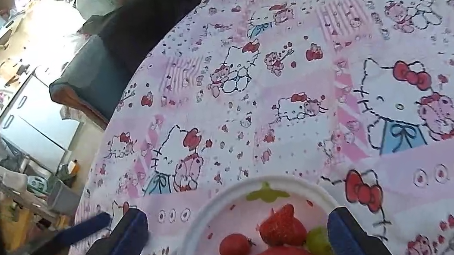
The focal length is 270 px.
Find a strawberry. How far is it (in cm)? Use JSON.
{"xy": [280, 228], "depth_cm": 23.4}
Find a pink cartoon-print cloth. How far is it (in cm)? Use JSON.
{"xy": [421, 78], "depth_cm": 24.9}
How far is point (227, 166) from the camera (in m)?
0.348
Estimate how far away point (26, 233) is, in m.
1.211
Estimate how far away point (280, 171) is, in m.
0.298
